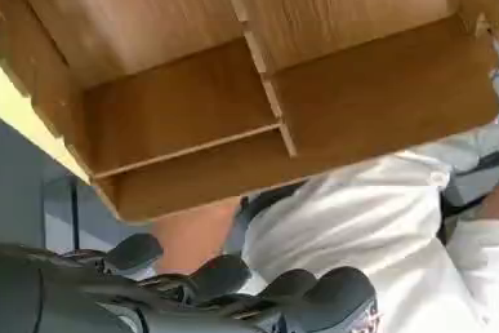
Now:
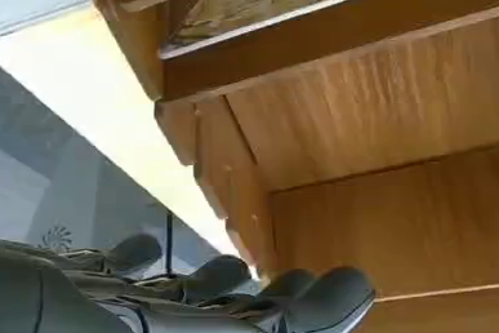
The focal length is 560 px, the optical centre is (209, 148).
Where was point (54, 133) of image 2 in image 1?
out of view
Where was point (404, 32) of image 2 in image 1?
out of view
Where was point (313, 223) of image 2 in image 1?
[116, 109]
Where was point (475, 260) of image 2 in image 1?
[227, 119]
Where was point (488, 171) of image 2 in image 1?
[240, 55]
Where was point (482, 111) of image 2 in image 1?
[230, 9]
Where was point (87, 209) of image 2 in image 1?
out of view
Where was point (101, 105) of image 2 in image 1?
out of view
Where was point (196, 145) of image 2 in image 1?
out of view
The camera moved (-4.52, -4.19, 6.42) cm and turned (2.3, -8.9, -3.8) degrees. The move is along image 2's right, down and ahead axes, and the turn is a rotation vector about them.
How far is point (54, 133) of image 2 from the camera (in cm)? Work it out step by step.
Same point in image 1: out of view, so can't triangulate
Depth by eye ≈ 196.6 cm
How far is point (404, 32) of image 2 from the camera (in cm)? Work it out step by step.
Same point in image 1: out of view, so can't triangulate
Depth by eye ≈ 14.2 cm
